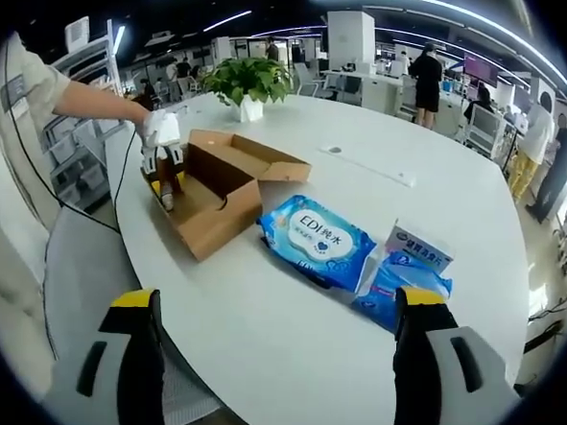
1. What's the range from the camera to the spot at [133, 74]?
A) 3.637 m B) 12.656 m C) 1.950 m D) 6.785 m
A
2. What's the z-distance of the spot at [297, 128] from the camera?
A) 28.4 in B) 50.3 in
A
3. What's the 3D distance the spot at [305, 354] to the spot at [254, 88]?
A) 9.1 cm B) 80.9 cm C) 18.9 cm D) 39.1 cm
B
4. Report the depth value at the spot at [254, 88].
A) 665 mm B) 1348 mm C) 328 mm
A
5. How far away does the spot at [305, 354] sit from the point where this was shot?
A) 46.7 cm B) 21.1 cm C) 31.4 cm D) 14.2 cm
B
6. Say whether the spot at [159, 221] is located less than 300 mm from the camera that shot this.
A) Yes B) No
B
